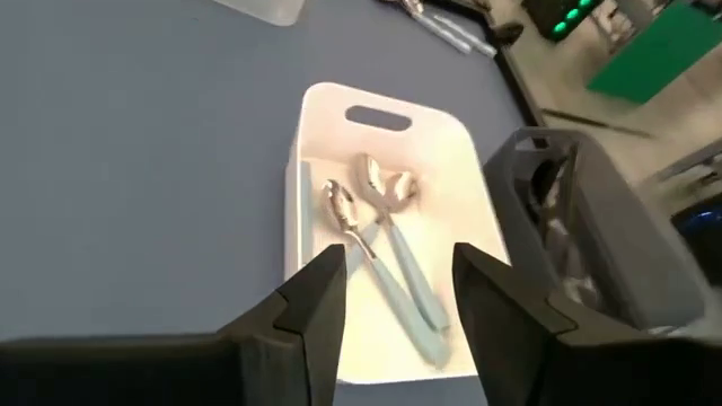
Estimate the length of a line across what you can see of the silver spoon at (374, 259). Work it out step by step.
Real size: about 15.9 cm
Endpoints: (326, 184), (442, 365)
Apparent size = sqrt((442 - 326)^2 + (365 - 184)^2) = 215 px
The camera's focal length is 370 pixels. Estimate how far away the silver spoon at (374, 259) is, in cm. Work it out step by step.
Distance = focal length * real size / apparent size = 370 * 15.9 / 215 = 27.4 cm
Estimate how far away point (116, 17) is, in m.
0.320
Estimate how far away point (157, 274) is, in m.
0.231
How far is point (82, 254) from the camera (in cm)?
22.1
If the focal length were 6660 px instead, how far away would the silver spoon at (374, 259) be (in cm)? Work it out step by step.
Distance = focal length * real size / apparent size = 6660 * 15.9 / 215 = 492.5 cm
